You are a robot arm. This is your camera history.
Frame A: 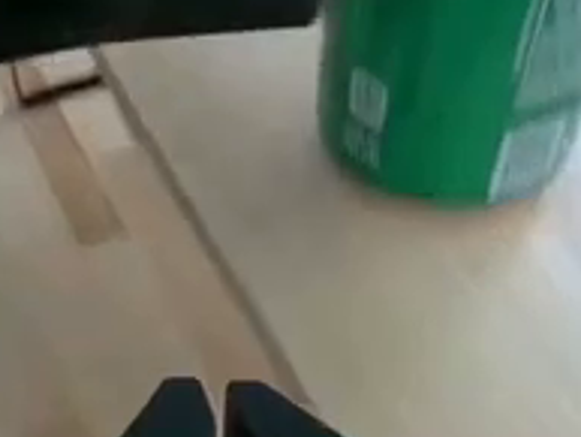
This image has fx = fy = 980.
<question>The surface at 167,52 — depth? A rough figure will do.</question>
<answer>297 mm</answer>
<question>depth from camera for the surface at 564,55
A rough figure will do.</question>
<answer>217 mm</answer>
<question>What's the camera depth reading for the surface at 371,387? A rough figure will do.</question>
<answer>219 mm</answer>
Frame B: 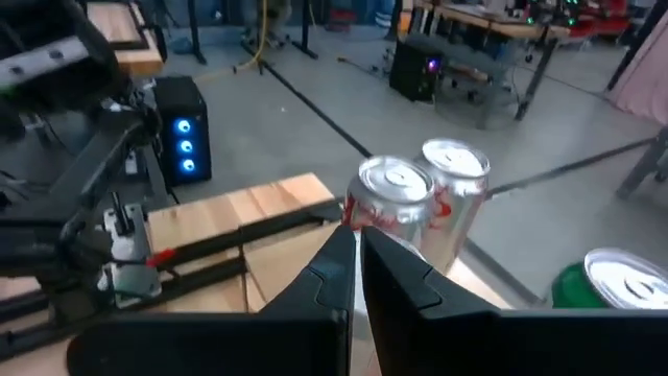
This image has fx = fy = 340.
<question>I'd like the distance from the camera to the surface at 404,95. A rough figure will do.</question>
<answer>3338 mm</answer>
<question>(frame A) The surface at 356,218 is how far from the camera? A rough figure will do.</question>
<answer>253 mm</answer>
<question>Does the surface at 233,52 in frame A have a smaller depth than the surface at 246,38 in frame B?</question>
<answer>Yes</answer>
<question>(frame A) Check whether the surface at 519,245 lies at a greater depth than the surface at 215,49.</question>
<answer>No</answer>
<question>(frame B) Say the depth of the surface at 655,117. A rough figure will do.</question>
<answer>3315 mm</answer>
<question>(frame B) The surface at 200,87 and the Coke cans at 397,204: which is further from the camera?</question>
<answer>The surface at 200,87</answer>
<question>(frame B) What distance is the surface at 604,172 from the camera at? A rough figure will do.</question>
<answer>2502 mm</answer>
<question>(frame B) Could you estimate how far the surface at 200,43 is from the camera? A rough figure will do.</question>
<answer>3949 mm</answer>
